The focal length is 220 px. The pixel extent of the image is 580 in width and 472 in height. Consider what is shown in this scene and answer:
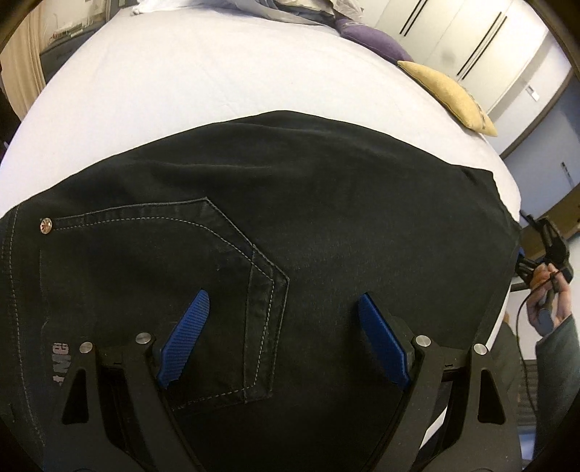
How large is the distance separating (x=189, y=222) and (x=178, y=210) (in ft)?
0.038

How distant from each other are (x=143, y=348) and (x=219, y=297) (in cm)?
6.1

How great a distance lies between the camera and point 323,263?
135 millimetres

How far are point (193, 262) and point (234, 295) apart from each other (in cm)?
3.1

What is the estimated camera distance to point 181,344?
0.080 m

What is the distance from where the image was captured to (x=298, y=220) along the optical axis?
14.3cm

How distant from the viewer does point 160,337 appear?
7.2 cm

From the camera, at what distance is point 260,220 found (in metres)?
0.141

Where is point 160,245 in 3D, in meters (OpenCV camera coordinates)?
(-0.075, 0.004, 0.123)

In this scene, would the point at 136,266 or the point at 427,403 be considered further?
the point at 136,266

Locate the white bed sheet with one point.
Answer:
(203, 84)

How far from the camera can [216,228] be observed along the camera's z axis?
136 millimetres

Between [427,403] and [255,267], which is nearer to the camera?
[427,403]

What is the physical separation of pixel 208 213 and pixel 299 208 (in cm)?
5.9

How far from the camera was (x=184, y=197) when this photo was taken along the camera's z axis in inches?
5.41

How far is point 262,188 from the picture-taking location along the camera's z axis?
145mm

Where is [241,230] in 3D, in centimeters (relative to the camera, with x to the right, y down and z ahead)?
(-2.6, -0.5, 13.8)
